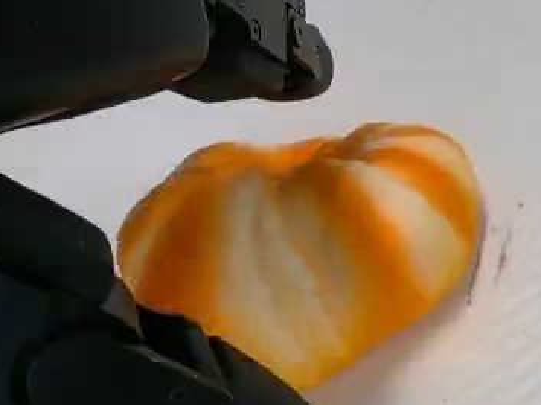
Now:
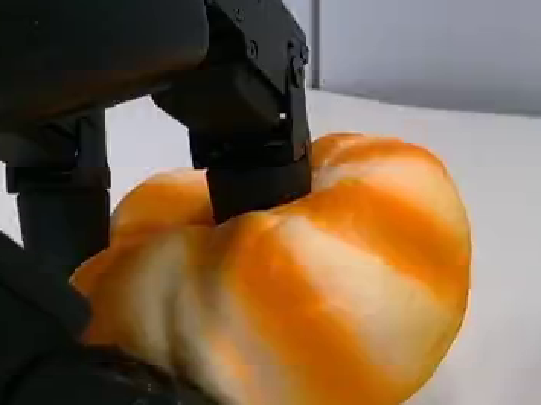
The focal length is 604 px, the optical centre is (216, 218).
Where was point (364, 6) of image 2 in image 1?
out of view
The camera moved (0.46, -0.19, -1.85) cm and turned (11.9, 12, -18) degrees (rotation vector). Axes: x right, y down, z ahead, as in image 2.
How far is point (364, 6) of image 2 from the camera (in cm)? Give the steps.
In image 1: out of view, so can't triangulate
Depth: about 43.7 cm
